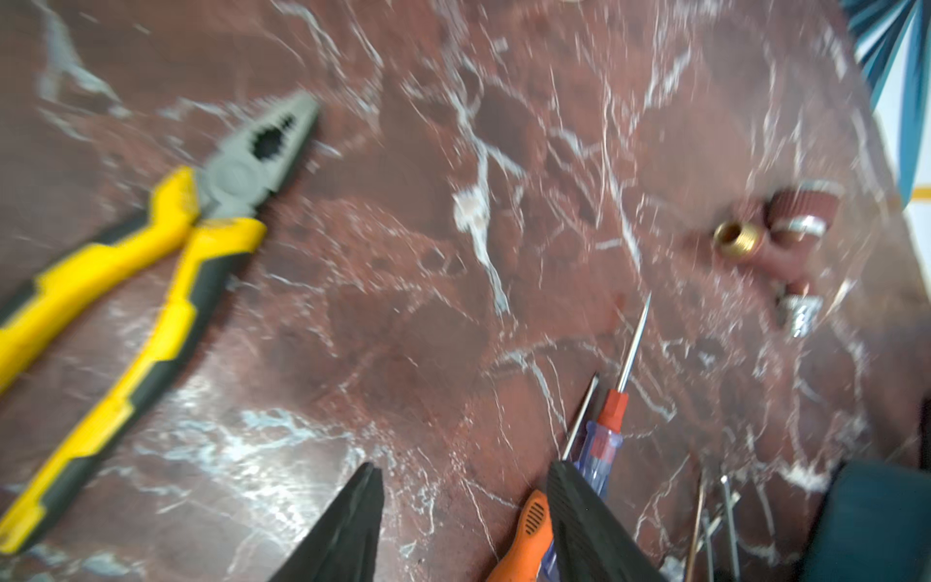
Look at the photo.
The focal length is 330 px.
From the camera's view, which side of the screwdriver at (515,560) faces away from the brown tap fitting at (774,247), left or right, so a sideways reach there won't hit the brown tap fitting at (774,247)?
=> left
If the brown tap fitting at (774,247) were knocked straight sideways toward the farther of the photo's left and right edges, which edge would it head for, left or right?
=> left
